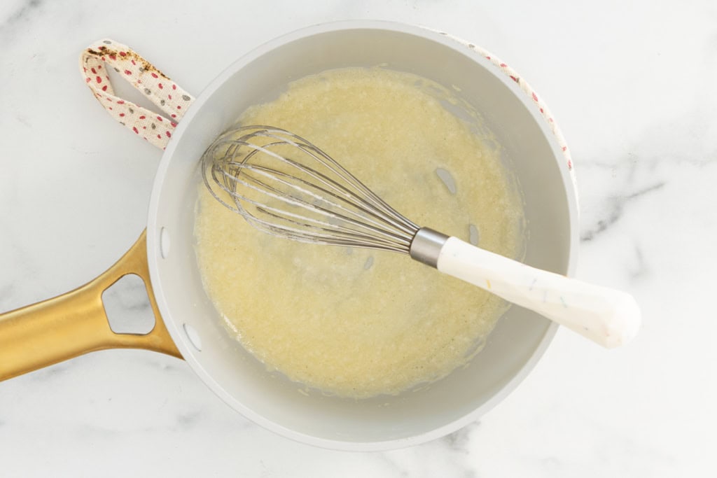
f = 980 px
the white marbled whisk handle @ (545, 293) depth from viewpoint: 409 millimetres.
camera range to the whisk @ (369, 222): 496 millimetres.
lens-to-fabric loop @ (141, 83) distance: 522 millimetres.
